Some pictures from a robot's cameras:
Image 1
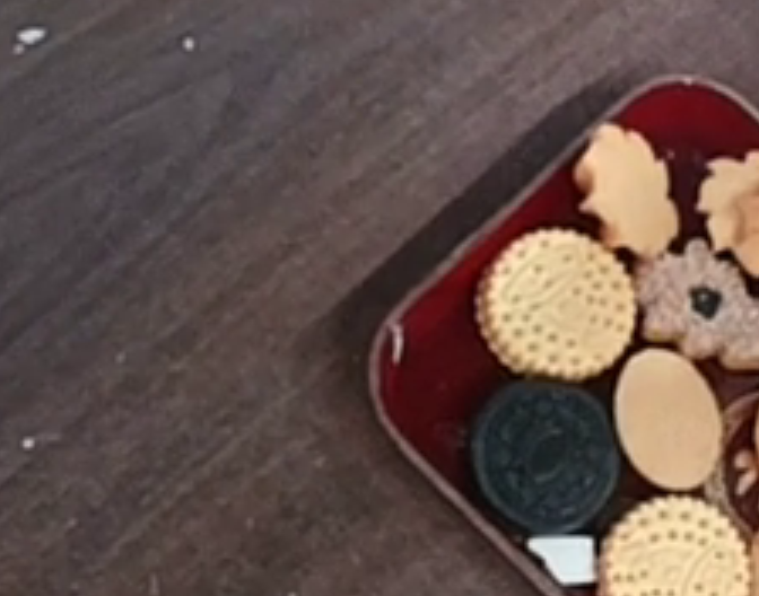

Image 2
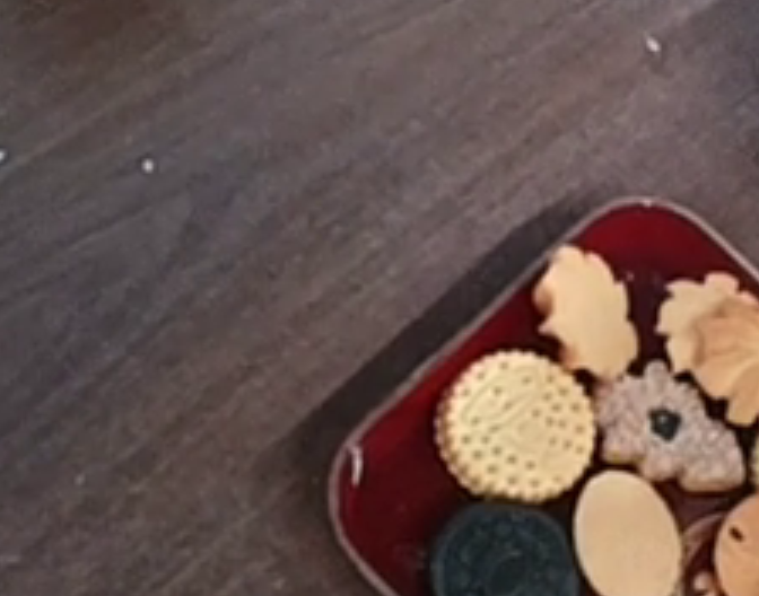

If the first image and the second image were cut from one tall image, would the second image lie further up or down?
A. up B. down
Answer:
A
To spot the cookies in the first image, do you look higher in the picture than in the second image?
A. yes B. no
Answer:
A
